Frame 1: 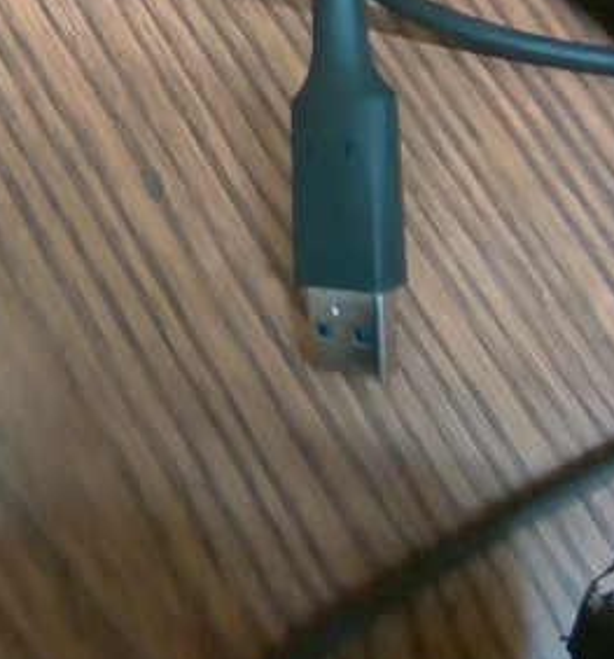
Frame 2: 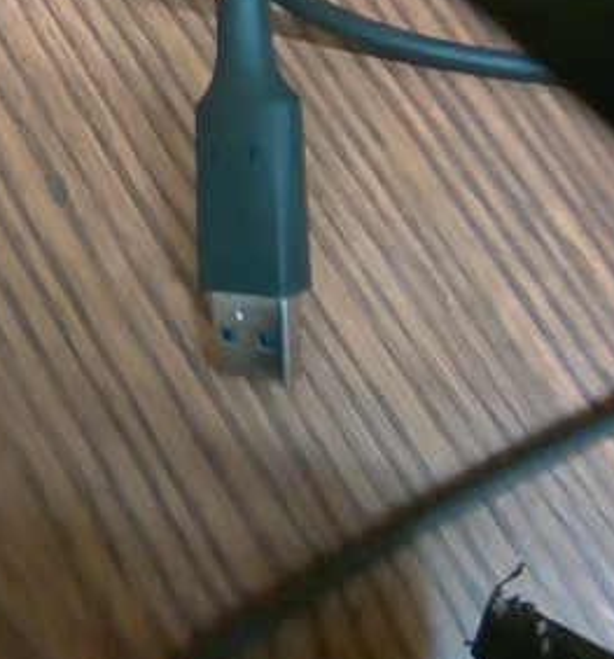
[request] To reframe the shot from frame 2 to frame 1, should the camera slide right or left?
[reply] left
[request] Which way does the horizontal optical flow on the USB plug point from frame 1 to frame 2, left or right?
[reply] left
